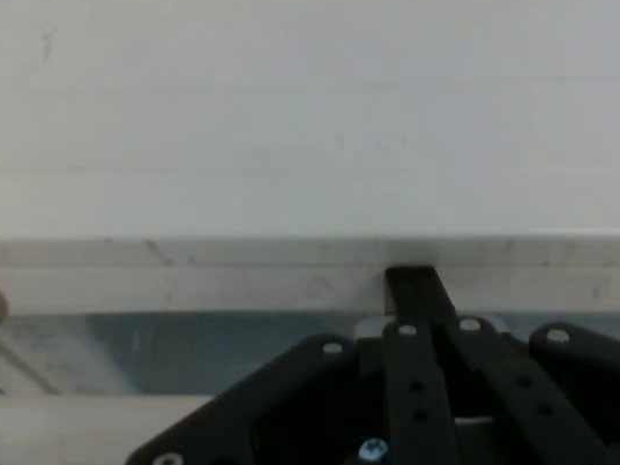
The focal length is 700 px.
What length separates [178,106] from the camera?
210mm

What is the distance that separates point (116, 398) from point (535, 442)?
0.399 ft

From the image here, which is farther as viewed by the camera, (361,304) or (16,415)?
(361,304)

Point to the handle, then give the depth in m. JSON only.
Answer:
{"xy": [65, 427], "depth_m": 0.181}

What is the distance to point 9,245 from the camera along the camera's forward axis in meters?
0.19

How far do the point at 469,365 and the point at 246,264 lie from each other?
8.4 centimetres

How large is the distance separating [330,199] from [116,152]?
0.211 feet

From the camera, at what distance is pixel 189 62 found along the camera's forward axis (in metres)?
0.22

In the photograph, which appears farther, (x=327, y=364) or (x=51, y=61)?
(x=51, y=61)

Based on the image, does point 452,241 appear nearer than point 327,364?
No

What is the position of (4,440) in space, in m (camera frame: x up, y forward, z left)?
(-0.054, 0.182, 0.079)

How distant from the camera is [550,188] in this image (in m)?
0.19

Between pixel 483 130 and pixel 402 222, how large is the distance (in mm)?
39

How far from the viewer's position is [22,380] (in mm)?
287

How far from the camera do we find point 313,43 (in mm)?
221

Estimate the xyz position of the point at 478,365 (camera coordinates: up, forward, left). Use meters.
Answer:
(-0.025, 0.132, -0.032)

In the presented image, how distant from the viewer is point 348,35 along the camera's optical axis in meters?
0.22

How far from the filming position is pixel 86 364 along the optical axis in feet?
0.95
